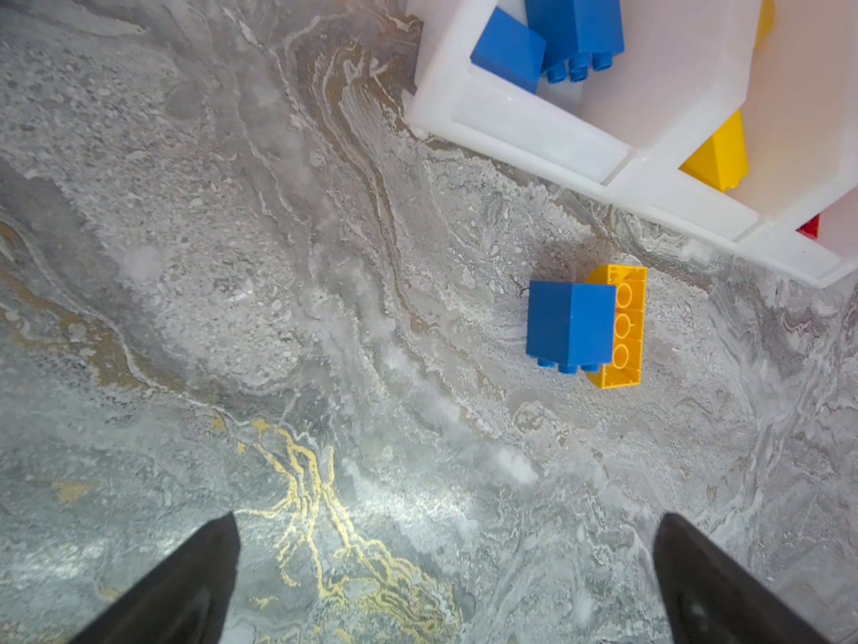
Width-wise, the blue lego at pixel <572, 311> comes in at 44 millimeters.
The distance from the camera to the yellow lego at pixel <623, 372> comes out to 249 millimeters.
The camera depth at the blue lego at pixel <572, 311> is 209 millimeters.
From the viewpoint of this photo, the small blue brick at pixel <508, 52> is 197 millimeters away.
